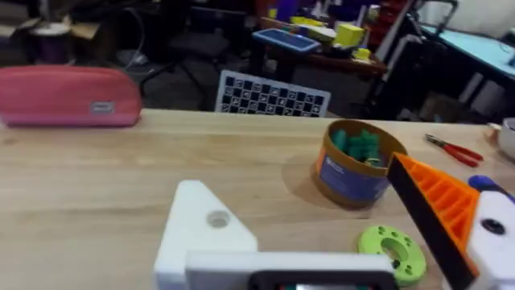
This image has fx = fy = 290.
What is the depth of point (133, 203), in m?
0.420
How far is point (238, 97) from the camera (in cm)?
165.5
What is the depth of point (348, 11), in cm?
379.9
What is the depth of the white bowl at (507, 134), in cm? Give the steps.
Real span ≈ 9.6 cm
Opposite edges: (506, 118), (506, 154)
Apparent span = 154 − 118 = 36 px
Depth = focal length × real span ÷ apparent span = 290 × 9.6 ÷ 36 = 77.3 cm
